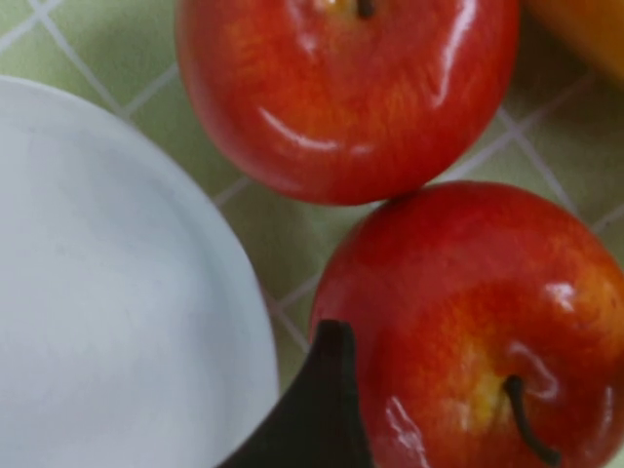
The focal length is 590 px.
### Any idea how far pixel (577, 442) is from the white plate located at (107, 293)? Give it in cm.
About 14.5 cm.

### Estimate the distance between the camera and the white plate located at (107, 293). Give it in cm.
About 19.8 cm.

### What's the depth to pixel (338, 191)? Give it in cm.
About 13.5 cm.

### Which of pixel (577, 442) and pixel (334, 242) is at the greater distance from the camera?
Pixel (334, 242).

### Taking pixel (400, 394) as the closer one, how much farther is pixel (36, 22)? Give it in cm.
About 6.9 cm.

